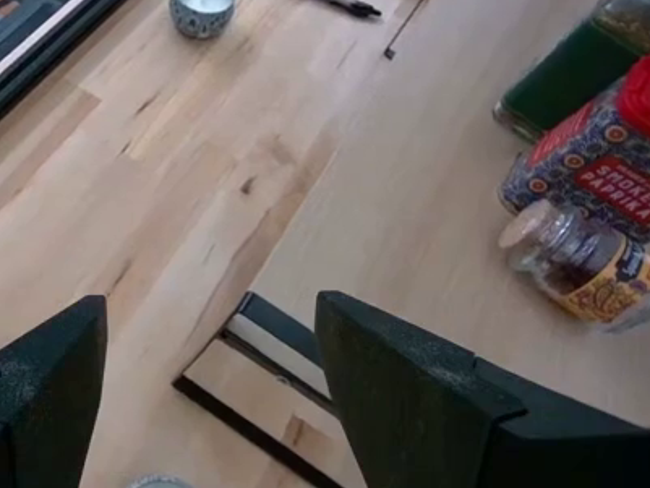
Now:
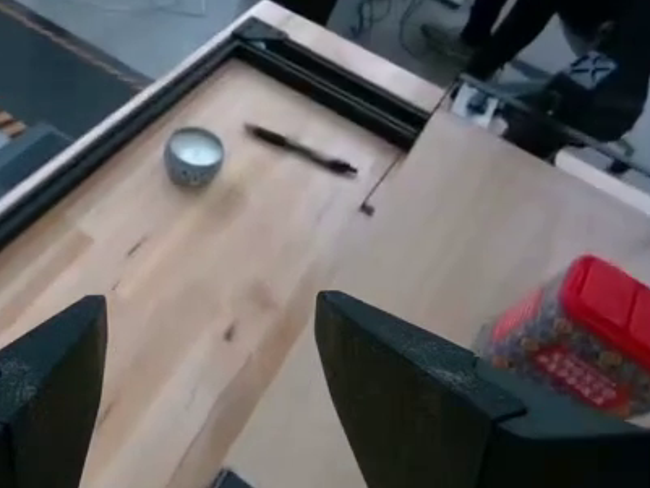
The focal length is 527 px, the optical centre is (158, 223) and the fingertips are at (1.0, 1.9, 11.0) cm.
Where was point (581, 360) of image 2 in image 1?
[632, 170]
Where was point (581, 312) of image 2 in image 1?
[639, 115]
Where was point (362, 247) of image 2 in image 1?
[385, 94]
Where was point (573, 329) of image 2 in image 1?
[627, 137]
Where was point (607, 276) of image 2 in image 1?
out of view
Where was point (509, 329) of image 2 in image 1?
[552, 149]
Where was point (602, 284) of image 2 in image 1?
out of view
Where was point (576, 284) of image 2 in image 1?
[635, 87]
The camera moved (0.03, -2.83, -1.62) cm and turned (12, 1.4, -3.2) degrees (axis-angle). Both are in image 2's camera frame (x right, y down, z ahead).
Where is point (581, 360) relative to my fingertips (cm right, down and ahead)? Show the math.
In image 1: (632, 170)
Lens distortion: small
With the camera's turn undone = (632, 170) rotated by (-12, -1.4, 3.2) degrees = (611, 307)
Shift in y = 307 − 360 = -53 px
Pixels from centre = 307 − 223 = 84 px
Depth = (focal length × move down − pixels from centre × move ahead) ÷ shift = (527 × (-2.83) − 84 × (-1.62)) ÷ (-53) = (-1491.41 − (-136.08)) ÷ (-53) = -1355.33 ÷ (-53) = 25.6 cm
Right of the camera ≈ 20.9 cm
Down from the camera ≈ 6.7 cm
Offset = (right, down, depth) − fingertips = (20.9, 6.7, 25.6) − (1.0, 1.9, 11.0) = (19.9, 4.8, 14.6) cm
If I closed now, would that point be between the fingertips? no
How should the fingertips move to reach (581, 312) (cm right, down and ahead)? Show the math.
In image 1: (639, 115)
Lens distortion: small
With the camera's turn undone = (639, 115) rotated by (-12, -1.4, 3.2) degrees = (611, 253)
Shift in y = 253 − 312 = -59 px
Pixels from centre = 253 − 223 = 30 px
Depth = (focal length × move down − pixels from centre × move ahead) ÷ shift = (527 × (-2.83) − 30 × (-1.62)) ÷ (-59) = (-1491.41 − (-48.6)) ÷ (-59) = -1442.81 ÷ (-59) = 24.5 cm
Right of the camera ≈ 20.0 cm
Down from the camera ≈ 4.2 cm
Offset = (right, down, depth) − fingertips = (20.0, 4.2, 24.5) − (1.0, 1.9, 11.0) = (19.0, 2.3, 13.5) cm
If I closed now, would that point be between the fingertips? no
